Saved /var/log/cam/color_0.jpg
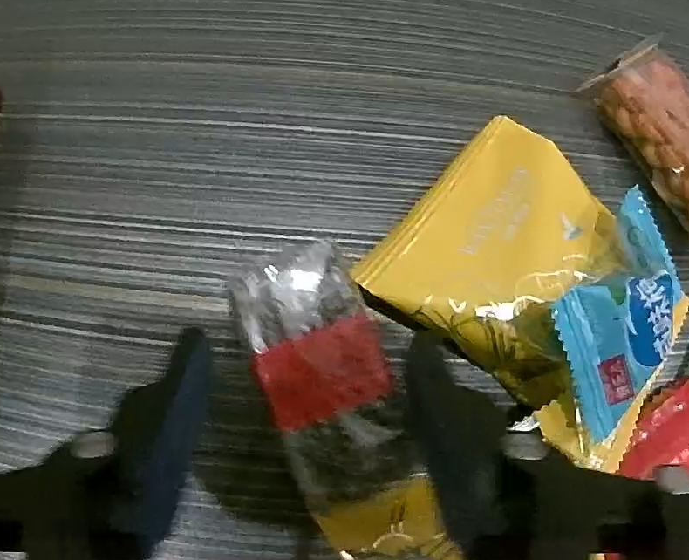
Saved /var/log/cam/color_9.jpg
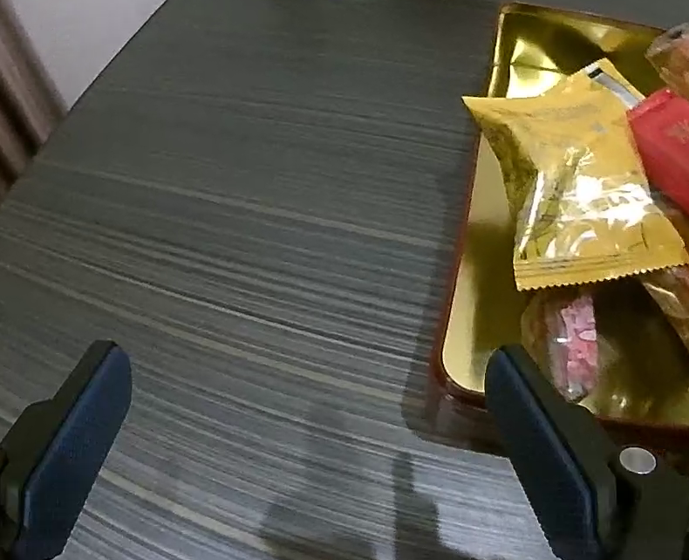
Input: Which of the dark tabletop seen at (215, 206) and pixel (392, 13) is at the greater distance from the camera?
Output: Looking at the dark tabletop seen at (215, 206) and pixel (392, 13), the one further back is pixel (392, 13).
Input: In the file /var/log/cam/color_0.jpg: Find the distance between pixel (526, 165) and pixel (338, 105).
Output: As the crow flies, pixel (526, 165) to pixel (338, 105) is 6.2 centimeters.
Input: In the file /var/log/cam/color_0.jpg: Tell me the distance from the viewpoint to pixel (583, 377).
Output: The distance between the camera and pixel (583, 377) comes out to 11.8 centimeters.
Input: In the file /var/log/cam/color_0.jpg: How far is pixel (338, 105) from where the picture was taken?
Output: Pixel (338, 105) lies at roughly 16.5 centimeters from the camera.
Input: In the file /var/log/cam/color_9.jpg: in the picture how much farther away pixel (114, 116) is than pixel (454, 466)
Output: The front-to-back separation from pixel (454, 466) back to pixel (114, 116) is 12.1 centimeters.
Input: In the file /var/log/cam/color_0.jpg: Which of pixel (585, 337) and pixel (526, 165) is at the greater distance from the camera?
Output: Looking at pixel (585, 337) and pixel (526, 165), the one further back is pixel (526, 165).
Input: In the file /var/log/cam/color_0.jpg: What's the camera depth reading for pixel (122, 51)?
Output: Seen from the camera, pixel (122, 51) lies at a depth of 16.2 centimeters.
